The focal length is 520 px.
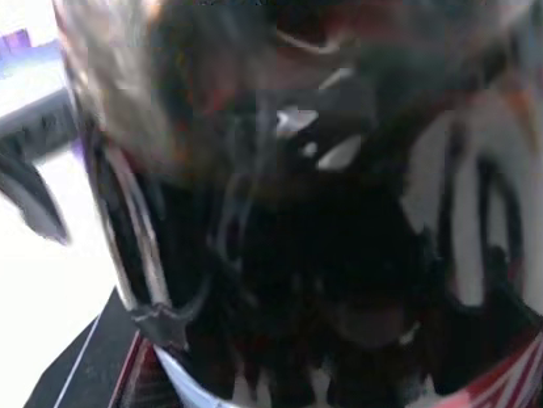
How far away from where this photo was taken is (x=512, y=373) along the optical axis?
57 mm

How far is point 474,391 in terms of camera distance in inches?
2.19

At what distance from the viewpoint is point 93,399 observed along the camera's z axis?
0.06m

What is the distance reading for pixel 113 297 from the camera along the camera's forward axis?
7.2cm

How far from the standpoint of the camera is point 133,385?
0.197 feet

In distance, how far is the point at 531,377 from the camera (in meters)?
0.06

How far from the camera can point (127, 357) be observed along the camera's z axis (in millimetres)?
62
